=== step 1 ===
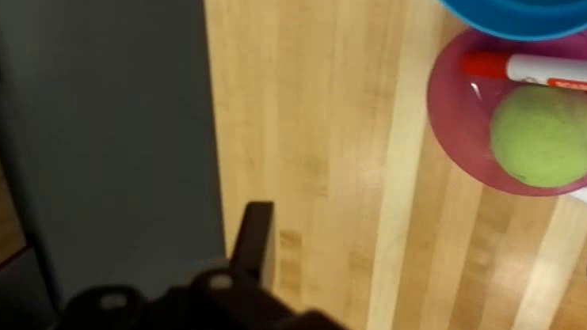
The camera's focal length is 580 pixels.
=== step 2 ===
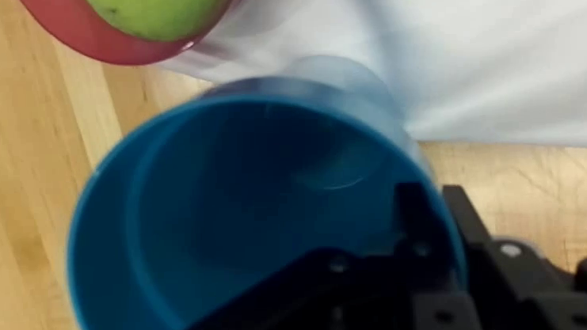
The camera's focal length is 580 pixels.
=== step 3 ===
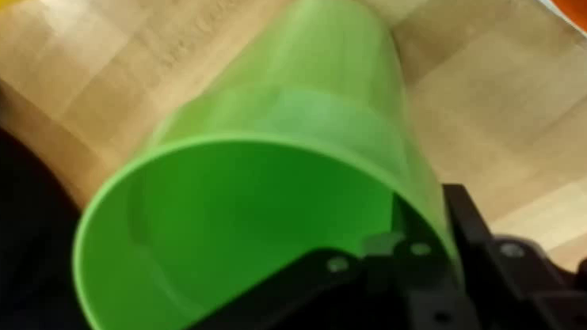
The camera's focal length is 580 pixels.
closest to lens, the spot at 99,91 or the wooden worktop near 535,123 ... the wooden worktop near 535,123
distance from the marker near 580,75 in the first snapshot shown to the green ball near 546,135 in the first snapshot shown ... 4.1 centimeters
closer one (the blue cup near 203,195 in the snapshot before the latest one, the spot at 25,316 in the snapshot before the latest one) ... the blue cup near 203,195 in the snapshot before the latest one
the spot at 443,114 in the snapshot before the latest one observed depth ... 25.1 centimeters
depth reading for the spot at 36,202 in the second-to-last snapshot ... 34.7 centimeters
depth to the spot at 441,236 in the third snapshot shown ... 11.9 centimeters
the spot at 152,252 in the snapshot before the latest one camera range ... 18.2 centimeters
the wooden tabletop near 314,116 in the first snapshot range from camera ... 48.2 centimeters
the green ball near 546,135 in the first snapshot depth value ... 33.1 centimeters
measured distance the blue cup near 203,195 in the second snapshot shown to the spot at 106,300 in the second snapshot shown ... 5.3 centimeters
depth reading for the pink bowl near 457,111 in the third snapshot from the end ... 39.3 centimeters
